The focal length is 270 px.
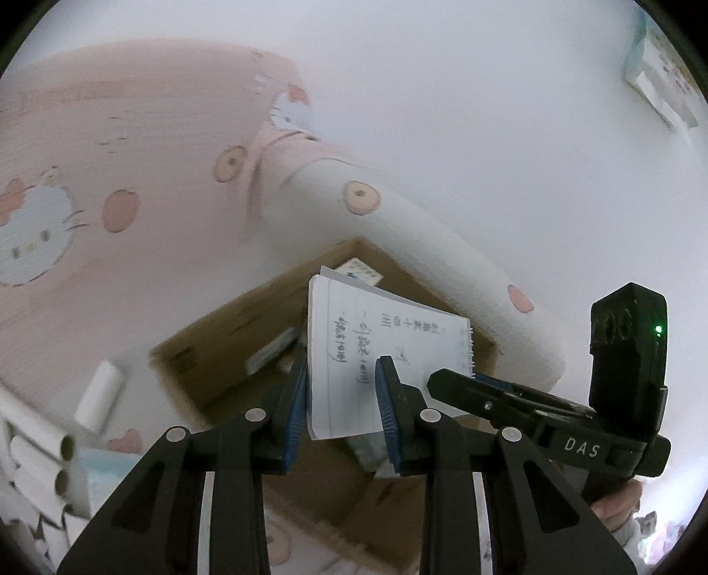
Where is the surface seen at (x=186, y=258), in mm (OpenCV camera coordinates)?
(-283, -63, 408)

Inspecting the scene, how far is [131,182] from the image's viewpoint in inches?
10.80

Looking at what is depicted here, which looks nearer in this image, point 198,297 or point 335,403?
point 335,403

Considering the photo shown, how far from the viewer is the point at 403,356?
14.1 cm

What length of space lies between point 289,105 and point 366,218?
28.1 centimetres

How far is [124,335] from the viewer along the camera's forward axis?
30.1cm

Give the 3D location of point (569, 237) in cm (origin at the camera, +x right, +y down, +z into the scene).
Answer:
(34.8, -8.9, 31.6)

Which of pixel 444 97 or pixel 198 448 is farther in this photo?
pixel 444 97

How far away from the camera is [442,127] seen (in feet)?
1.156

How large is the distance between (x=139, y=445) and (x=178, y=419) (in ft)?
0.232

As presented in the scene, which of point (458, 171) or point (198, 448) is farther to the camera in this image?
point (458, 171)

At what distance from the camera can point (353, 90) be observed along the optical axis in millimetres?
386

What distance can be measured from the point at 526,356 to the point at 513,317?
0.190 feet

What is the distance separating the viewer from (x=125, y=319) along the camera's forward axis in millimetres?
315

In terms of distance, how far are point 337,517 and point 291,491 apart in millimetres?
65

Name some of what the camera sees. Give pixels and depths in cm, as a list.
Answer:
- spiral notebook (345,376): 11.8 cm
- white printed bolster (398,230): 34.0 cm

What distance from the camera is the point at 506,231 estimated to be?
1.184 ft

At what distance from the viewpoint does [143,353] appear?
0.994ft
